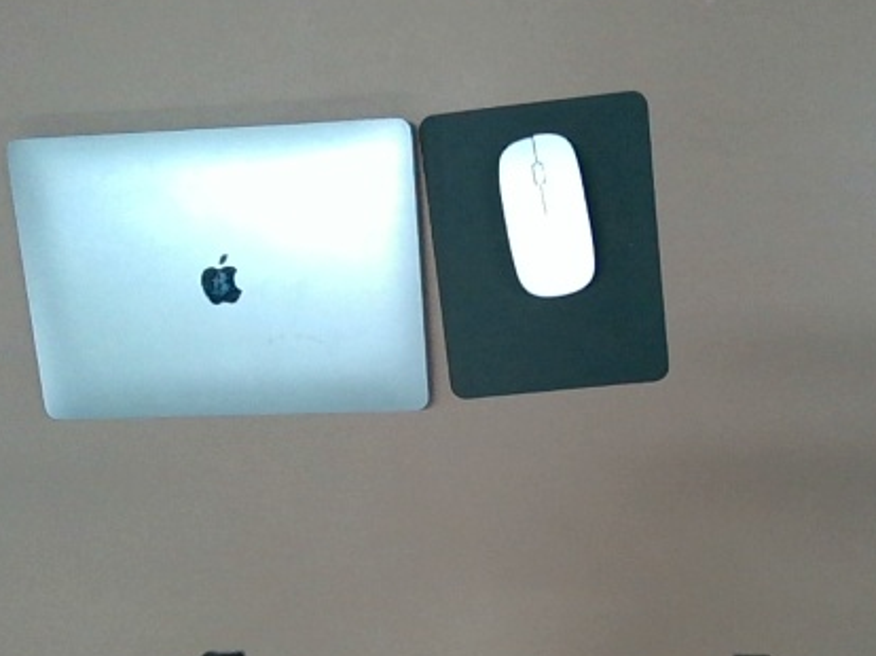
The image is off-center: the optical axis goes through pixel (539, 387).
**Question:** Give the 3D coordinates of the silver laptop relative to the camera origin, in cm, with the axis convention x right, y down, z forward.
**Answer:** (-23.8, -8.7, 61.0)

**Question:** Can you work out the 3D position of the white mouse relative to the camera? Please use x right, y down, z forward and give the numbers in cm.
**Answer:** (0.0, -15.5, 57.8)

